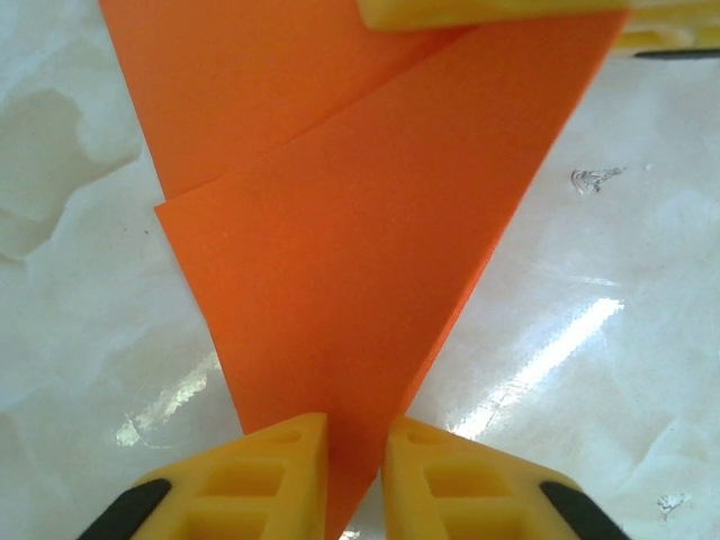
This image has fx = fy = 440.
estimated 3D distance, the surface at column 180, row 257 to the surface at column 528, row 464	3.1 inches
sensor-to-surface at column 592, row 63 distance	3.6 inches
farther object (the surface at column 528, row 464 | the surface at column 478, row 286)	The surface at column 478, row 286
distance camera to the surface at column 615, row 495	4.2 inches
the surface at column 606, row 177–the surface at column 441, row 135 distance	1.7 inches
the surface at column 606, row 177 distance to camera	4.2 inches
